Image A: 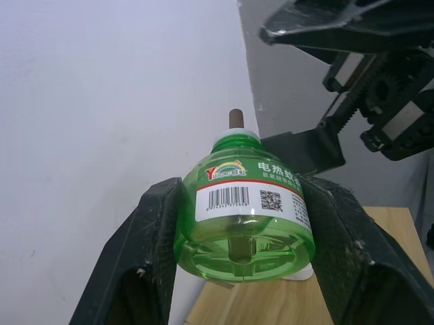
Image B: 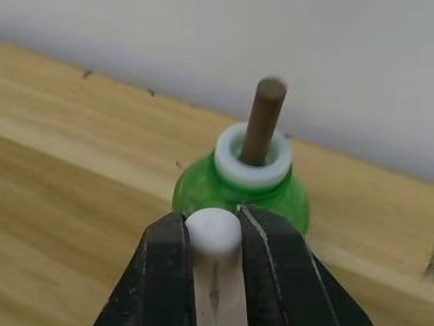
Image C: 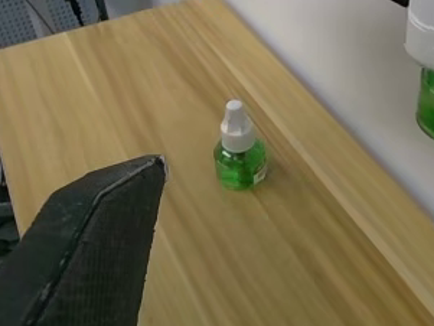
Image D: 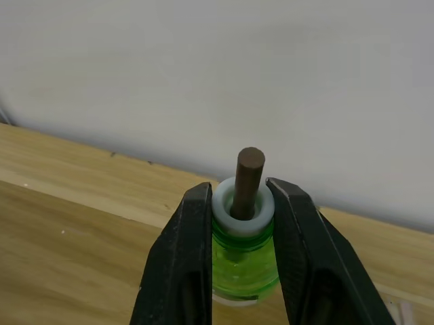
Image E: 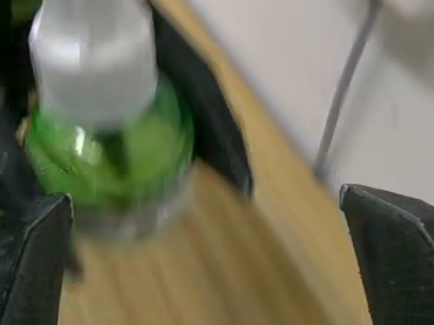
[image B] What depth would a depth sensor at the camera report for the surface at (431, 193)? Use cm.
About 18.6 cm.

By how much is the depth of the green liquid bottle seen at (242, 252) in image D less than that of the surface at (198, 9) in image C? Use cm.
60.5 cm.

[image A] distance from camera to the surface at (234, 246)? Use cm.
About 7.3 cm.

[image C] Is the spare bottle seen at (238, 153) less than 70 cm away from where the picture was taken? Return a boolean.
True

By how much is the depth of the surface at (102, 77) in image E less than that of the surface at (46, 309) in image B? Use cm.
3.3 cm.

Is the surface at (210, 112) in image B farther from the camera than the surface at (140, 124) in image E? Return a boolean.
True

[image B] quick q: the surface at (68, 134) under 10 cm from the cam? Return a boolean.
False

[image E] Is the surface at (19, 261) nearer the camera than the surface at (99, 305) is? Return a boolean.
True

